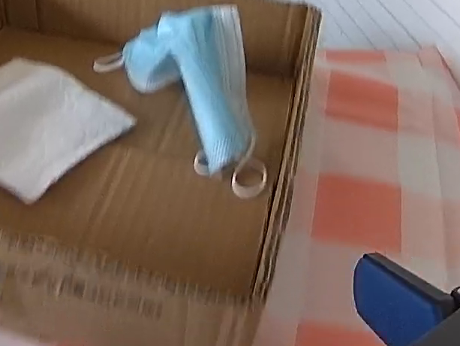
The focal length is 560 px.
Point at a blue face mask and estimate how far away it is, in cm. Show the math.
Position in the image: (203, 76)
Edges: (153, 25), (254, 125)
Size in the image = sqrt((254 - 153)**2 + (125 - 25)**2) = 142 px
Physical size ~ 8.4 cm
Depth = focal length * physical size / size in the image = 560 * 8.4 / 142 = 33.1 cm
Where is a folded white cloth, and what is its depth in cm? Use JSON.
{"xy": [29, 125], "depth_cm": 33.6}
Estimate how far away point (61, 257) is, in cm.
19.8
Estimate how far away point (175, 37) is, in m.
0.312
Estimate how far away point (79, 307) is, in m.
0.217
